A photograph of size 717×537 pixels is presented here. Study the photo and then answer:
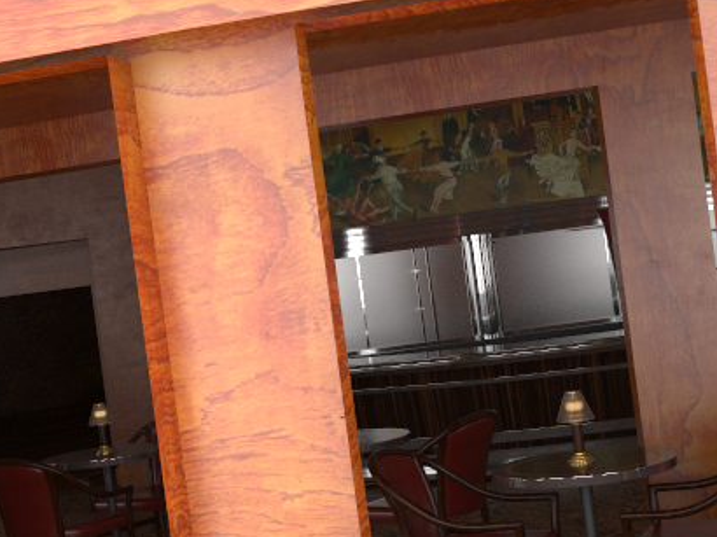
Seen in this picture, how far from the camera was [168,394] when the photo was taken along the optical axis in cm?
355

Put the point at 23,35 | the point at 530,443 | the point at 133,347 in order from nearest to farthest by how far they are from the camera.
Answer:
the point at 23,35
the point at 530,443
the point at 133,347

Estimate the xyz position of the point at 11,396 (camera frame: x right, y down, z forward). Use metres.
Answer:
(-6.20, 2.28, 27.32)

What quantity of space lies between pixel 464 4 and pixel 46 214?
38.1 feet

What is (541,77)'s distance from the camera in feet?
19.4

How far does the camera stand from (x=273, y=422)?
11.7 ft

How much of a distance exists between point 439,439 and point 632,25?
1.86 meters

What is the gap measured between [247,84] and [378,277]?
472 inches

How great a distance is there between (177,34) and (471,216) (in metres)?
11.9

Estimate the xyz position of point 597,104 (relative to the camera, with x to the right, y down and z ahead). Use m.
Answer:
(0.91, -0.63, 6.04)

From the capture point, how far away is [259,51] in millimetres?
3534

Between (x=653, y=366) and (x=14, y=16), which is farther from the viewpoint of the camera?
(x=653, y=366)

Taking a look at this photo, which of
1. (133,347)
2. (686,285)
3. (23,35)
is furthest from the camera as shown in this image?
(133,347)

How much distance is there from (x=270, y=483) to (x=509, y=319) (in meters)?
12.2

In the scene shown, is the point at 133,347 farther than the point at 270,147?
Yes

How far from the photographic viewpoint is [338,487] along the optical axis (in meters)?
3.53

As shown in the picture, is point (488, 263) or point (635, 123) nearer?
point (635, 123)

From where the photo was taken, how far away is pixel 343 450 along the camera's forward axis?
353cm

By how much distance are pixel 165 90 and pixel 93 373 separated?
25.2 metres

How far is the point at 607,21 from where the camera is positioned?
5.64m

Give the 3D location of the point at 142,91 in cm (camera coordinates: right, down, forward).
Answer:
(-50, -41, 358)

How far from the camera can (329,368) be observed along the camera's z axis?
11.6 ft

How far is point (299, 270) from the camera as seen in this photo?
11.6ft
